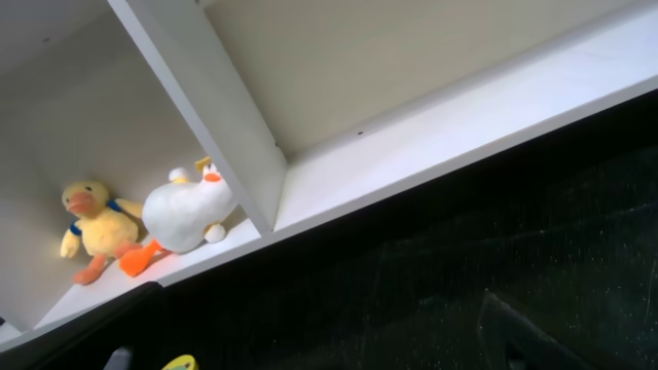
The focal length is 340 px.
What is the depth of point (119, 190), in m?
0.495
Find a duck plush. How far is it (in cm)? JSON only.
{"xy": [104, 227], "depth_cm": 45.4}
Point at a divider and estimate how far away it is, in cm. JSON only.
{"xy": [168, 26], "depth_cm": 30.4}
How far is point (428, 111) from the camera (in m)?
0.425
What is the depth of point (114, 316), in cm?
7.5
